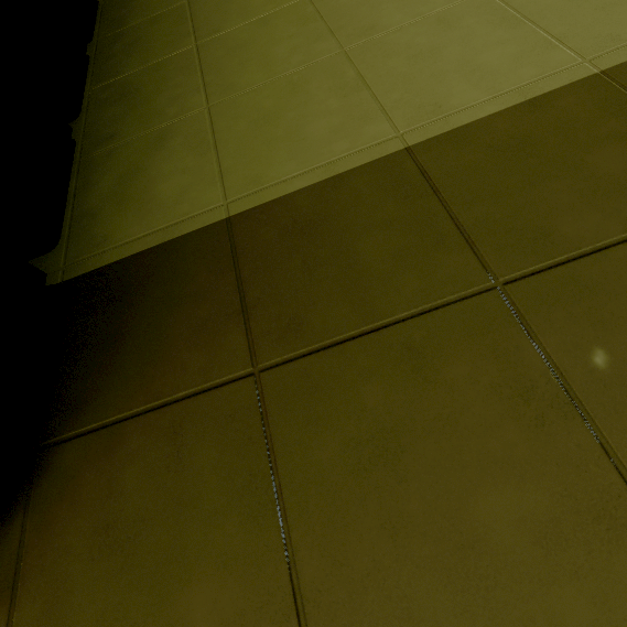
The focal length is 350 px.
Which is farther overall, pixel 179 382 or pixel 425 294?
pixel 179 382

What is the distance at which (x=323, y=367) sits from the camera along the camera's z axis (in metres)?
0.68

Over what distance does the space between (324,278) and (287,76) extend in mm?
838

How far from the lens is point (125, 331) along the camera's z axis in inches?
33.3

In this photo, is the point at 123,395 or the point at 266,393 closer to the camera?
the point at 266,393

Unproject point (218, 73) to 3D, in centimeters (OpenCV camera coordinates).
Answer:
(-35, -90, 130)

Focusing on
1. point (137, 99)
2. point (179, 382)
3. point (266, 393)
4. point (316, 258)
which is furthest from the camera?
point (137, 99)

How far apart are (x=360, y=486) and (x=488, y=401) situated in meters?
0.25

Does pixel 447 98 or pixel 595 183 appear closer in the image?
pixel 595 183

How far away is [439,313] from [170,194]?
84 centimetres

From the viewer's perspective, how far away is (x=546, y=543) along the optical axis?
0.49 metres

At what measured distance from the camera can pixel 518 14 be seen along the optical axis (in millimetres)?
1018

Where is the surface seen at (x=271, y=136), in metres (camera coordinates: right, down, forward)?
(-0.13, -0.53, 1.05)

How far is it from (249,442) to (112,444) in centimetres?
29

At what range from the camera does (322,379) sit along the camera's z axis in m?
0.67

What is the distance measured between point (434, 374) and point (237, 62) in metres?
1.35

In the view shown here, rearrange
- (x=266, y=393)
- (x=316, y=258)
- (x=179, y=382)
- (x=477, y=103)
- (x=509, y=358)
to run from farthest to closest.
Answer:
(x=477, y=103), (x=316, y=258), (x=179, y=382), (x=266, y=393), (x=509, y=358)

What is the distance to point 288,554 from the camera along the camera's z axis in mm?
561

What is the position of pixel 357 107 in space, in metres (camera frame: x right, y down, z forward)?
(0.13, -0.60, 1.01)

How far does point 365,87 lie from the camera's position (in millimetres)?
1041

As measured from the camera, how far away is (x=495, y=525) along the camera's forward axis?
512mm

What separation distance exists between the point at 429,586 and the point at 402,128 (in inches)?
38.4

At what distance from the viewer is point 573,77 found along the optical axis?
854 millimetres
